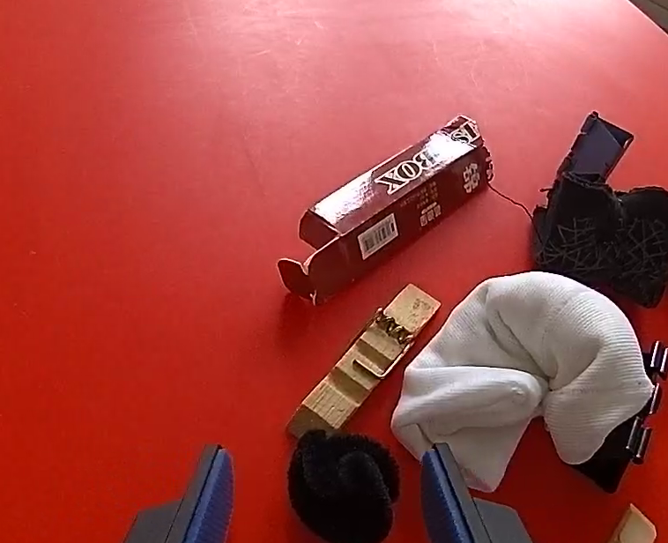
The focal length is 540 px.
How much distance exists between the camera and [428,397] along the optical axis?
0.12 meters

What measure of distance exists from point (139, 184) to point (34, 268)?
4.7 cm

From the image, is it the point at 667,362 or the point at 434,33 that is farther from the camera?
the point at 434,33

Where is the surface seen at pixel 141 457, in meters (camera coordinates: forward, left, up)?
(0.125, 0.049, -0.046)

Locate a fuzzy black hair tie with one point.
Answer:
[344,491]

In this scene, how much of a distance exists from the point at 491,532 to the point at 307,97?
182 mm

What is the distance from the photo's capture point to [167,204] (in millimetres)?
174

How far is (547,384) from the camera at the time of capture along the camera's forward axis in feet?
0.40

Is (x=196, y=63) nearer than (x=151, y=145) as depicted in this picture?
No

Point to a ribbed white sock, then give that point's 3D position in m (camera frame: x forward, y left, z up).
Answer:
(524, 380), at (0.117, -0.044, -0.024)

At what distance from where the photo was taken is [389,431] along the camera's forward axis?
0.454 feet

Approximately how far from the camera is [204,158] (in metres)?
0.19

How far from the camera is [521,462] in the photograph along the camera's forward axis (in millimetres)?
137

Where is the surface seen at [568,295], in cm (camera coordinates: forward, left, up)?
(12.1, -5.6, -0.5)

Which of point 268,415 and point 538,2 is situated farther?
point 538,2

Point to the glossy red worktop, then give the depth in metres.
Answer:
(145, 85), 0.212 metres

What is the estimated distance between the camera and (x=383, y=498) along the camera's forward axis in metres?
0.10

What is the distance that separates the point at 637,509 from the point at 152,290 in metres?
0.16

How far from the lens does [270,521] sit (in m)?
0.12
